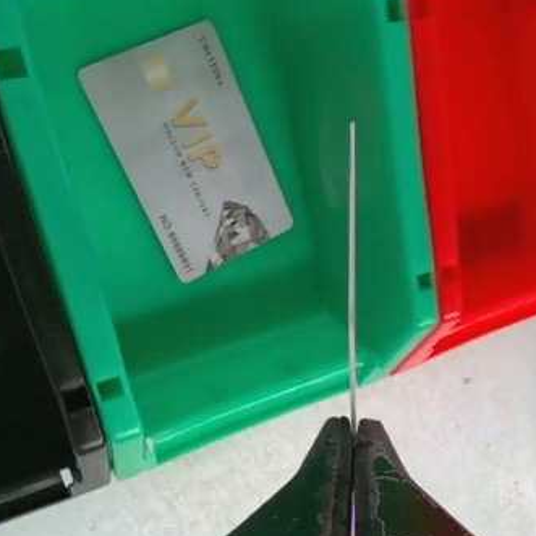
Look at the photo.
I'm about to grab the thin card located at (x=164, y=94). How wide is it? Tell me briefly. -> Approximately 53 mm.
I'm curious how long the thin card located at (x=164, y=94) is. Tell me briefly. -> 85 mm.
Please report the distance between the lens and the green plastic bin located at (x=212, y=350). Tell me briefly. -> That's 293 mm.
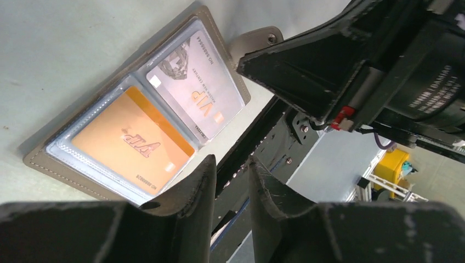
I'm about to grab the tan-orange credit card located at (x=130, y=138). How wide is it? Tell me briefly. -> Approximately 54 mm.
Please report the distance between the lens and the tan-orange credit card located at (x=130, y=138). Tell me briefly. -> That's 172 mm.
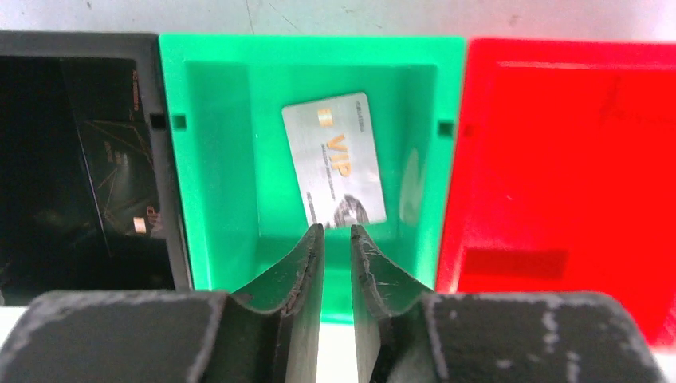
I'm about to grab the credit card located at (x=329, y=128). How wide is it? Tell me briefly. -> Approximately 54 mm.
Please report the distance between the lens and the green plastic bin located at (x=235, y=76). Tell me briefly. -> That's 192 mm.
